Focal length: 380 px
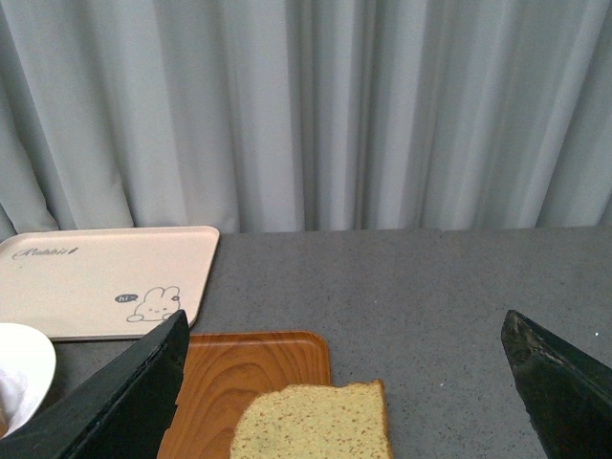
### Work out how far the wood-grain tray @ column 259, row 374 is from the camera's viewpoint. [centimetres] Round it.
43 centimetres

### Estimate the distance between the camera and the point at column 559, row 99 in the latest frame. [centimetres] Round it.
62 centimetres

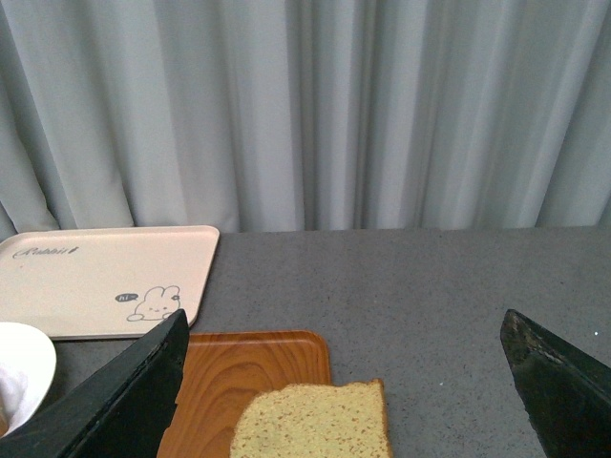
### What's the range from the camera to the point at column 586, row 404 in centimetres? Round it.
7 centimetres

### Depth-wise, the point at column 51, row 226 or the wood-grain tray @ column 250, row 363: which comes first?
The wood-grain tray @ column 250, row 363

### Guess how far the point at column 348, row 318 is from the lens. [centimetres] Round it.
51 centimetres

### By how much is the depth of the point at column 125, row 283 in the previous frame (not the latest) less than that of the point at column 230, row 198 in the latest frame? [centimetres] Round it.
11 centimetres

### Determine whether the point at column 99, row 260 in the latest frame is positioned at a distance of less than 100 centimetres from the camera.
Yes

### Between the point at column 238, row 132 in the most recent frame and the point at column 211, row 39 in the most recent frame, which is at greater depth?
The point at column 238, row 132 in the most recent frame

